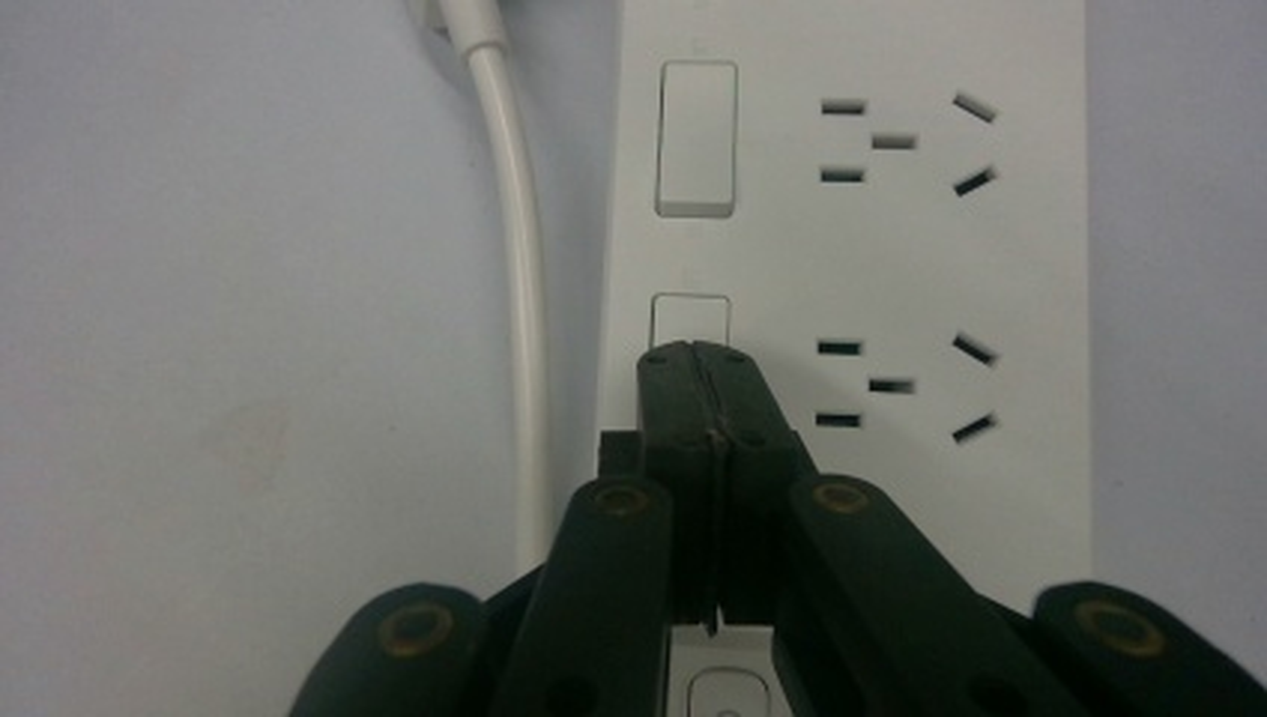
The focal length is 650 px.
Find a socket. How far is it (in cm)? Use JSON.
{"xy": [891, 261], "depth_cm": 11.5}
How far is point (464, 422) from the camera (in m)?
0.144
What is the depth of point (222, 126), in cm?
15.6
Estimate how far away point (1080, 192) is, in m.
0.114
